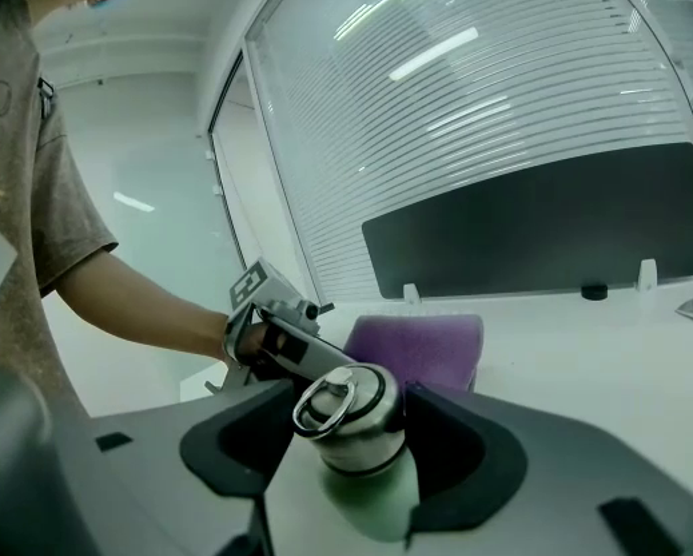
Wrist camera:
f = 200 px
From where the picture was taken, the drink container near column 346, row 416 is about 7 cm away.
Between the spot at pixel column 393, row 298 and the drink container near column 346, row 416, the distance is 52 cm.
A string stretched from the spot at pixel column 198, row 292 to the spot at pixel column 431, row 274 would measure 155 cm.
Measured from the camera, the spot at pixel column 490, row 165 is 33 cm away.
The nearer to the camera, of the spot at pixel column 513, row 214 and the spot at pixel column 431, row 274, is the spot at pixel column 513, row 214.
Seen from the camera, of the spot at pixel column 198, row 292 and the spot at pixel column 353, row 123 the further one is the spot at pixel column 198, row 292.
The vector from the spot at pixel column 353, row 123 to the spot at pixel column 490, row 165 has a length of 40 cm.
